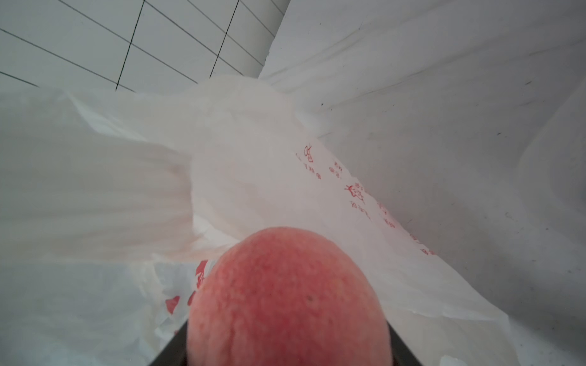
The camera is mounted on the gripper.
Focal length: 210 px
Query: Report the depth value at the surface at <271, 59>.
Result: approx. 21.8 inches
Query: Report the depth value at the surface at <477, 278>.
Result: approx. 8.8 inches
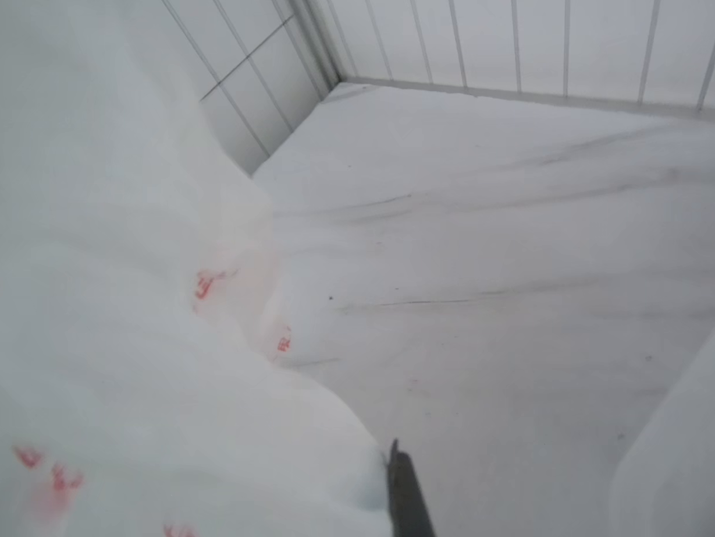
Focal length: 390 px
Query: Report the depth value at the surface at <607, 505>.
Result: approx. 8.7 inches
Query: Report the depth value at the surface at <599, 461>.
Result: approx. 9.2 inches
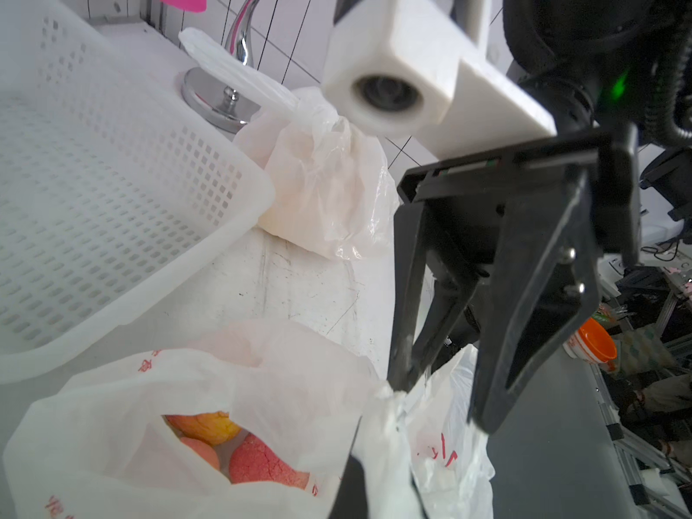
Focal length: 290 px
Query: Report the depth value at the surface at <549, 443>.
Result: approx. 18.7 inches
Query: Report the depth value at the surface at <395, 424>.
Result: approx. 3.3 inches
